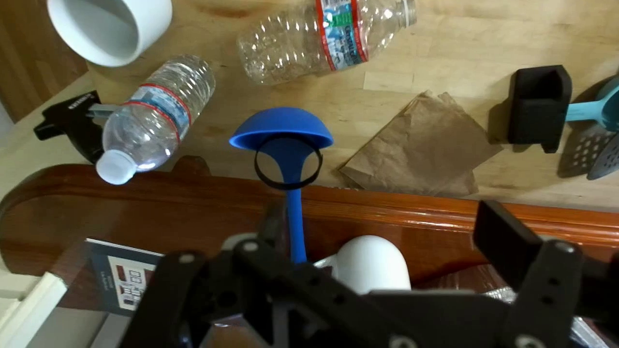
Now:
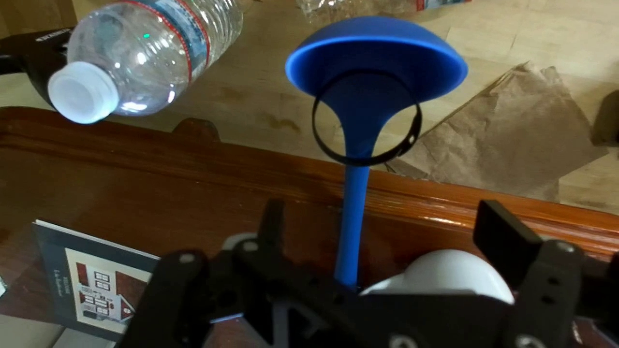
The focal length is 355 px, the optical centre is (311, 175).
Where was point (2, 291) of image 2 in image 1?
[64, 289]
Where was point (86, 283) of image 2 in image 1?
[124, 279]
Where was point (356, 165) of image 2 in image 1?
[290, 188]
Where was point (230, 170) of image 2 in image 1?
[213, 195]
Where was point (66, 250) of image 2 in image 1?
[109, 257]
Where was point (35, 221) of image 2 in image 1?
[85, 239]
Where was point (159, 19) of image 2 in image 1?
[154, 111]
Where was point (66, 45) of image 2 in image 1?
[89, 108]
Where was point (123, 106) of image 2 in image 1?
[139, 168]
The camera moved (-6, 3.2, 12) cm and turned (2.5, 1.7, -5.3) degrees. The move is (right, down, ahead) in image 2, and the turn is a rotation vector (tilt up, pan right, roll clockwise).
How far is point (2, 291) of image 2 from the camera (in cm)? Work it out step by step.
In image 1: (64, 289)
Lens distortion: small
Without the rotation = (64, 289) rotated by (-2.5, -1.7, 5.3) degrees = (34, 284)
Shift in x = 34 - 2 = 32 px
Pixels from centre = 34 - 311 = -277 px
Depth = (focal length * move right - pixels from centre * move ahead) / shift = (355 * (-6) - (-277) * 12) / 32 = (-2130 - (-3324)) / 32 = 1194 / 32 = 37.3 cm
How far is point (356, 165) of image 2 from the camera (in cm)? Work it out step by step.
In image 1: (290, 188)
Lens distortion: small
Without the rotation = (290, 188) rotated by (-2.5, -1.7, 5.3) degrees = (278, 201)
Shift in x = 278 - 356 = -78 px
Pixels from centre = 278 - 311 = -33 px
Depth = (focal length * move right - pixels from centre * move ahead) / shift = (355 * (-6) - (-33) * 12) / (-78) = (-2130 - (-396)) / (-78) = -1734 / (-78) = 22.2 cm
